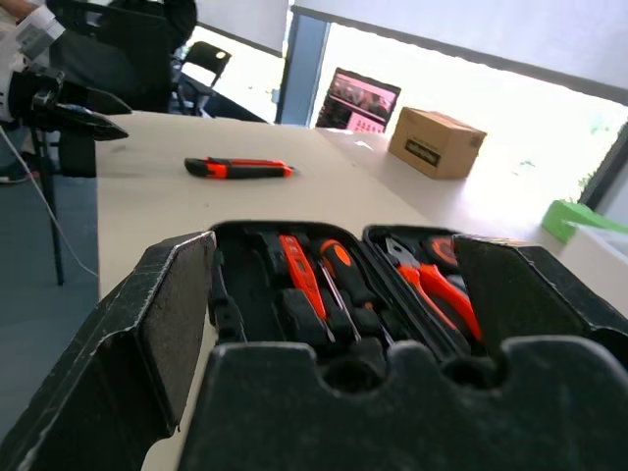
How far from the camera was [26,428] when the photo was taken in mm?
52

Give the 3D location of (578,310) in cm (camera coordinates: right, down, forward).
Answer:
(4.3, 1.2, 6.1)

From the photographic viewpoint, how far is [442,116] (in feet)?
2.414

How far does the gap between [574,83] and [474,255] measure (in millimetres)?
764

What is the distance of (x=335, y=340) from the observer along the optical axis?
260 mm

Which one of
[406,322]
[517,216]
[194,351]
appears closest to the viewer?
[194,351]

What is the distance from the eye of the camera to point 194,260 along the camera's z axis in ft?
0.274

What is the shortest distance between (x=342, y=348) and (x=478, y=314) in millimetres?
180

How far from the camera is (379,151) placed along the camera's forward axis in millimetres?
771

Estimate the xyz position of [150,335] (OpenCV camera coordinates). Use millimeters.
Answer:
(-25, 16, 61)

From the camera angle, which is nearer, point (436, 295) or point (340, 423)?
point (340, 423)

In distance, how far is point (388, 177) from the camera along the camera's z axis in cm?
63.8

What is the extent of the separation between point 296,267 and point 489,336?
23.3 centimetres

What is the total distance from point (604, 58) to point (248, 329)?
0.733m

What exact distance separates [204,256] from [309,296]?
0.201 m

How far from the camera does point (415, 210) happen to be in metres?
0.534

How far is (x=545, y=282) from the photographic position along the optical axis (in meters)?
0.066

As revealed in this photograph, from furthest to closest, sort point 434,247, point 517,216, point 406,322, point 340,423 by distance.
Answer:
1. point 517,216
2. point 434,247
3. point 406,322
4. point 340,423

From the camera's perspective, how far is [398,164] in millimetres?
720

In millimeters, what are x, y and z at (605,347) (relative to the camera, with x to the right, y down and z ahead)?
(46, 18, 59)

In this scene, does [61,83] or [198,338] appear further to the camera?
[61,83]

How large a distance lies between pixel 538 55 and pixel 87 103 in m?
0.757
